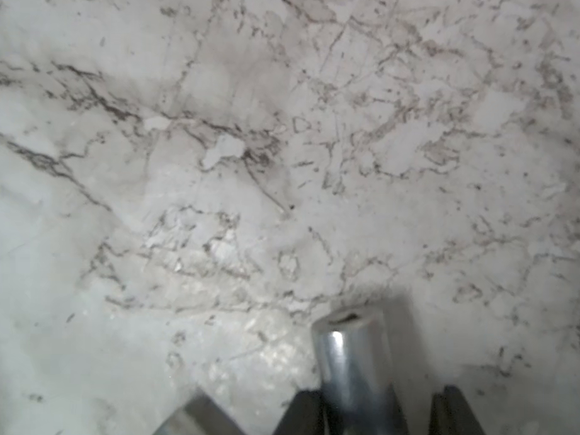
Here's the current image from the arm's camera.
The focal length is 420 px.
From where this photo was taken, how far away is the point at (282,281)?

0.111 m.

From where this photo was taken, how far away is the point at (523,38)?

0.093 m.

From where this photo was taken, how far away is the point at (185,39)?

0.118 m.

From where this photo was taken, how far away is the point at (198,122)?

0.117 m.

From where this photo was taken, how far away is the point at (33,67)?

0.130 m.

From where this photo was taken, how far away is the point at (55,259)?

0.128 m.

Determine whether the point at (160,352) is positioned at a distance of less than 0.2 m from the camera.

Yep.

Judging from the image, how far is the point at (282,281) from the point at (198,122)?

0.045 m.

